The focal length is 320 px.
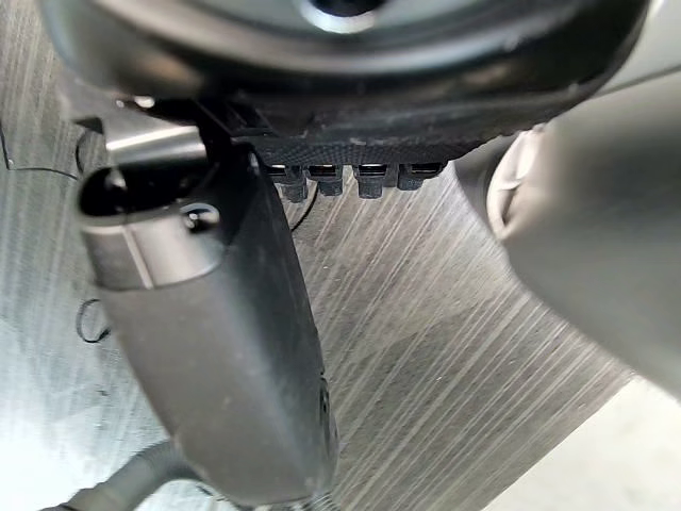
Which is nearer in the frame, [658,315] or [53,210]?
[658,315]

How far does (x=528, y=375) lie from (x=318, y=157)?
0.78 metres

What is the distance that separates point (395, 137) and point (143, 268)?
0.153ft

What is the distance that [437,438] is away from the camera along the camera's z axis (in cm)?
78.2

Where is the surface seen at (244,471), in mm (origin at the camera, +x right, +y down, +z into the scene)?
(-19, 40, 61)

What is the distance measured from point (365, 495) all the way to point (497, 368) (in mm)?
509

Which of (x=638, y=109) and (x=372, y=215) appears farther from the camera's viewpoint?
(x=372, y=215)

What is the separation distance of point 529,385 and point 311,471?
0.79 metres

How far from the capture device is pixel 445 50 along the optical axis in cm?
4.4

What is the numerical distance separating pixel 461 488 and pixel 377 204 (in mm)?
729

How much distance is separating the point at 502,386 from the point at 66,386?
1203mm

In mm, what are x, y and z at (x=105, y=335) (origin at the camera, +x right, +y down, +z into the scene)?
(-647, 204, 869)

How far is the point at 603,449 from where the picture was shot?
61.2cm

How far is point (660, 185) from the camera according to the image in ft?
0.44

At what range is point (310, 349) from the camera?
0.07m

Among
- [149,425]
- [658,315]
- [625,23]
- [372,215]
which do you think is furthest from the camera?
[149,425]

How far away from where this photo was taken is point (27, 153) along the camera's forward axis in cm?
77.2

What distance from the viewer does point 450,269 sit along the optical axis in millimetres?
667

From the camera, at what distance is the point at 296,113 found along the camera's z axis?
2.04 inches

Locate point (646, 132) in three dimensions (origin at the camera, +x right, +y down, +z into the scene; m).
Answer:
(0.138, -0.059, 0.149)

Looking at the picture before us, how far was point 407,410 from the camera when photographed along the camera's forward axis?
0.78 meters

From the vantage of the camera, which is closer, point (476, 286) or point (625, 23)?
point (625, 23)

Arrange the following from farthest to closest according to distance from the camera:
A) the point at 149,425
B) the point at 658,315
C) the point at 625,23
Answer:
the point at 149,425 > the point at 658,315 > the point at 625,23
